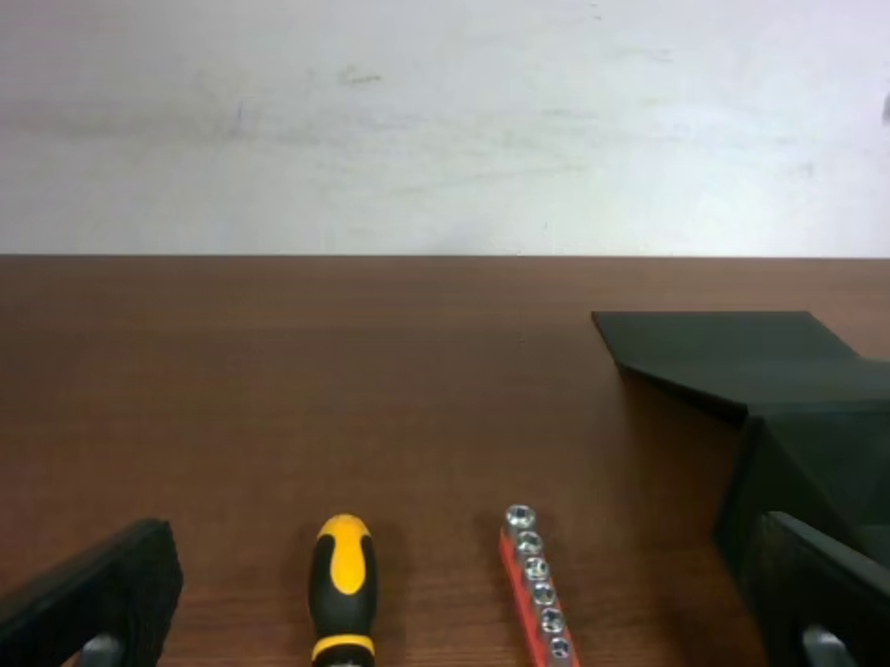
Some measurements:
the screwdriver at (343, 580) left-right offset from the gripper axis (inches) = 2 to the left
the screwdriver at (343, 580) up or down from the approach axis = down
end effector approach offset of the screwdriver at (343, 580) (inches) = 4
